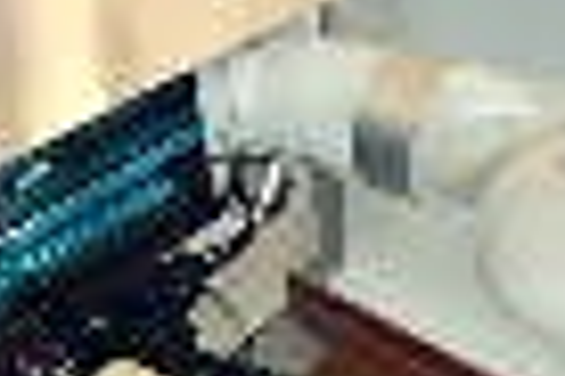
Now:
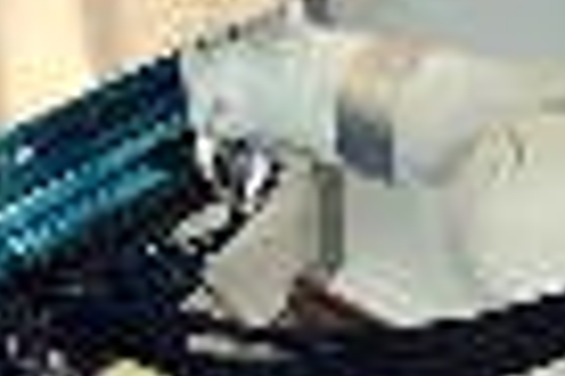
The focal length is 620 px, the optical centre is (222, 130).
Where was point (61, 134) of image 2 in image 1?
[72, 153]
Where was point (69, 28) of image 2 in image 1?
[80, 48]
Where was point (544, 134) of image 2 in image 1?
out of view
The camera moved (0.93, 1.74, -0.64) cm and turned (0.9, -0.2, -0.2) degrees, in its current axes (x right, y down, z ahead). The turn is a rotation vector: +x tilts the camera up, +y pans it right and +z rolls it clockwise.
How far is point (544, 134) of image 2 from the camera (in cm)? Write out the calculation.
Same point in image 1: out of view, so can't triangulate
Estimated depth ≈ 28.0 cm
